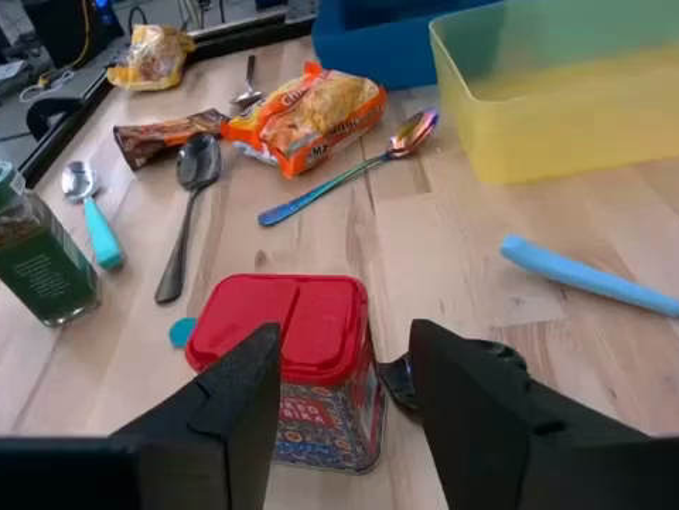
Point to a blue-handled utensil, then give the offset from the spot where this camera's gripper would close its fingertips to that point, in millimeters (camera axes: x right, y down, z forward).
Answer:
(596,278), offset (131, -8, 137)

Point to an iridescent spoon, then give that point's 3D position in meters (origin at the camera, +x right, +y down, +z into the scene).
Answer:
[413,133], at (0.060, -0.098, 0.380)

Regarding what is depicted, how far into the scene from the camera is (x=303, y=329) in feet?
0.54

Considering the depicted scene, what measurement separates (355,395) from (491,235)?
0.17m

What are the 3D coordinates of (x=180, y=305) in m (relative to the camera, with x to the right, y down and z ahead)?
(-0.108, 0.034, 0.301)

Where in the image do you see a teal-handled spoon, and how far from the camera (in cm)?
(91,213), 38.8 cm

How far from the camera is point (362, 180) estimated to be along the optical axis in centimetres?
37.0

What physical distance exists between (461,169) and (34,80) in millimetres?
4661

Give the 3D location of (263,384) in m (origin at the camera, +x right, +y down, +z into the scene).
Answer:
(-0.013, 0.023, 0.079)

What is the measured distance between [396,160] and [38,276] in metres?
0.28

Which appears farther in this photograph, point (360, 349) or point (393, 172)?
point (393, 172)

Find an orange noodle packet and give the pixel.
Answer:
(307, 115)

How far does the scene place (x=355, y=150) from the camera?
40.5cm

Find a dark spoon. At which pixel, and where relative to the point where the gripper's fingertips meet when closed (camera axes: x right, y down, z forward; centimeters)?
(198, 162), offset (-13.2, -10.6, 30.4)

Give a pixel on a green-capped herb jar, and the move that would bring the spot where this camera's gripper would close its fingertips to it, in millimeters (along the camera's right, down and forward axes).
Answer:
[26, 242], offset (-194, -28, 156)

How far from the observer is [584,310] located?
0.806ft

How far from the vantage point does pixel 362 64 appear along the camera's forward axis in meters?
0.47

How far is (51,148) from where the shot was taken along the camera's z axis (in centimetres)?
52.5

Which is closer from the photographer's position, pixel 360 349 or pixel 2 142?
pixel 360 349

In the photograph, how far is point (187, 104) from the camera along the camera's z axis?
568mm

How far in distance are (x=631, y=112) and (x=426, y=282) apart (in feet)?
0.54

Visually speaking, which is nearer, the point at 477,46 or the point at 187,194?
the point at 187,194

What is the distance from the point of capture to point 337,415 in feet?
0.56
